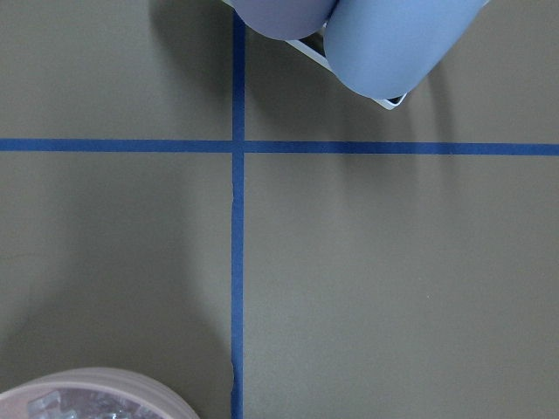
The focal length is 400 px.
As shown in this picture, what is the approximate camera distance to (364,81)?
259mm

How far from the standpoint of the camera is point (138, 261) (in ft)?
1.09

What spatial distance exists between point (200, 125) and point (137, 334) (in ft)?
0.59

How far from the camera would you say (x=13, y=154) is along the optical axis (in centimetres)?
32.6

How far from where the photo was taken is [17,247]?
32.8 centimetres

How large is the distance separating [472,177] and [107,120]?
0.31 m

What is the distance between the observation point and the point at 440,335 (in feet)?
1.14

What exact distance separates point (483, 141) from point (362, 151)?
0.347 feet

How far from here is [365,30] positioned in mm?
226

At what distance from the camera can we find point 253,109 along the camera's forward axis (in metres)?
0.34

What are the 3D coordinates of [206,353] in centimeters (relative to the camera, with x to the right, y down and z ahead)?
(-6.2, 12.1, 33.8)

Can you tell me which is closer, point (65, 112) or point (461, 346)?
point (65, 112)

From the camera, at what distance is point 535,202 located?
350mm

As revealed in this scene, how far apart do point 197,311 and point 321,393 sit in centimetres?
12.7

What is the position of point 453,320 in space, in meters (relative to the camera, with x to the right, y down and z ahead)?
(0.150, 0.097, 0.349)

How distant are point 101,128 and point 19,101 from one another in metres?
0.07

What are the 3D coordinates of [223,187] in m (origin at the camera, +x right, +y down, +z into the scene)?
(-0.048, -0.017, 0.336)

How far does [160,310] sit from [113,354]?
5.3 cm

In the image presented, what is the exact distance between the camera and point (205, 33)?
1.088 feet
